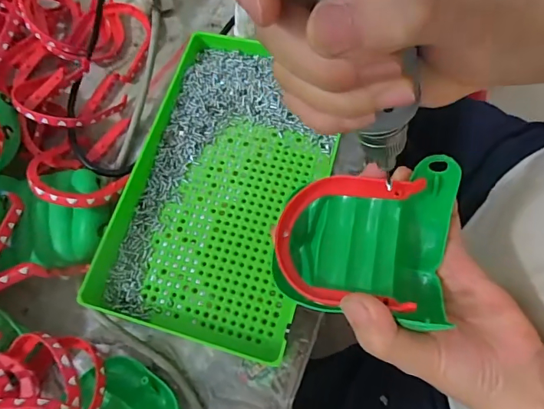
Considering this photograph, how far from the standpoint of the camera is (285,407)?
304 mm

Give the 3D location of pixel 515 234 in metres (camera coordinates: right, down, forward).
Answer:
(0.182, 0.023, 0.324)

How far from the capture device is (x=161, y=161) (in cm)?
35.6

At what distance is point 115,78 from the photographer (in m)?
0.411

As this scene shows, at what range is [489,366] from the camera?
0.231 m

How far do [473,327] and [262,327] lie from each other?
139mm

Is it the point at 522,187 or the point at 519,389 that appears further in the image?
the point at 522,187

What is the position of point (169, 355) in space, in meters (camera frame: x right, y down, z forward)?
(-0.075, 0.109, 0.314)

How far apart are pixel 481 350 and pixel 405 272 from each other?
5.7 centimetres

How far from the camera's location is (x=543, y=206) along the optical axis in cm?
31.6

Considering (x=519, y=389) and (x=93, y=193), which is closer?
(x=519, y=389)

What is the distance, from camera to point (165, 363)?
0.997 feet

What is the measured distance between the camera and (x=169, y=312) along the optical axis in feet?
1.044

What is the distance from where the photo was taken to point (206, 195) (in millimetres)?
350

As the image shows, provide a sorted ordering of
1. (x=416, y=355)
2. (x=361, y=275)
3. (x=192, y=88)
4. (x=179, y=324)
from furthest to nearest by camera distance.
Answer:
1. (x=192, y=88)
2. (x=179, y=324)
3. (x=361, y=275)
4. (x=416, y=355)

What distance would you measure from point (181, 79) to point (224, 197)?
0.113 m

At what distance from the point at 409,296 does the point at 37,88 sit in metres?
0.355

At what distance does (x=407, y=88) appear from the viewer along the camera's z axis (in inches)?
5.83

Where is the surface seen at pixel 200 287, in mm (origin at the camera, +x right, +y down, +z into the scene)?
(-53, 62, 323)

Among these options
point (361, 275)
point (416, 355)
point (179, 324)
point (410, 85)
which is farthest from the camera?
point (179, 324)

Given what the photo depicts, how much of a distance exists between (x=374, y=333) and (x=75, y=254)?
0.757ft

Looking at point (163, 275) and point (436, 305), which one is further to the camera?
point (163, 275)

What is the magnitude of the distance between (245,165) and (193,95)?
78 millimetres
